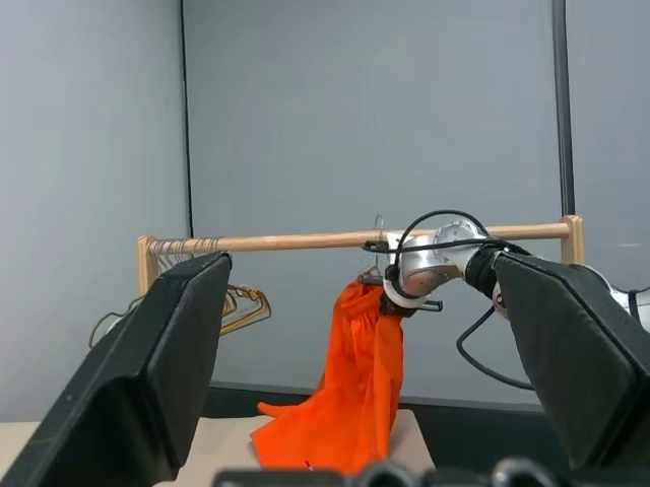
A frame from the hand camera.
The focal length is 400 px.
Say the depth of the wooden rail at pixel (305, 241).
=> Around 70.0 centimeters.
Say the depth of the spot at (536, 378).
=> Around 8.6 centimeters.
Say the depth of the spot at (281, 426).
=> Around 64.5 centimeters.
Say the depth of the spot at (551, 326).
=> Around 7.9 centimeters.
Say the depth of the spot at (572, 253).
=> Around 62.6 centimeters.
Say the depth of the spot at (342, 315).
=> Around 65.8 centimeters.
